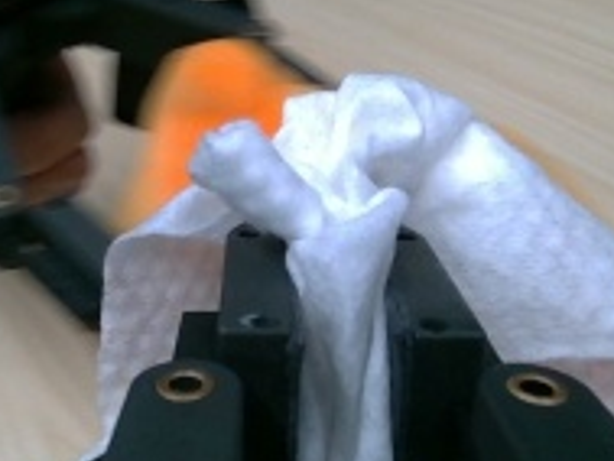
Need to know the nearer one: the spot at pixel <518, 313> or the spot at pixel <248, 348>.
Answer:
The spot at pixel <248, 348>
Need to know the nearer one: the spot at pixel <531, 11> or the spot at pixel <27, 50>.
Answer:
The spot at pixel <27, 50>
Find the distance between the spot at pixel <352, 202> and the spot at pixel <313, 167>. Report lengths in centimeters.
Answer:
0.9 cm
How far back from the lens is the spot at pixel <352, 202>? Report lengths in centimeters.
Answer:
9.7 cm
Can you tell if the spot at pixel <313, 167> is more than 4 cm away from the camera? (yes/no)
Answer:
Yes
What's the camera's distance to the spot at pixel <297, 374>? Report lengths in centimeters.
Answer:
7.9 cm
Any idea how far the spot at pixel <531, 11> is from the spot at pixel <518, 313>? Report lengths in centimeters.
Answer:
31.9 cm
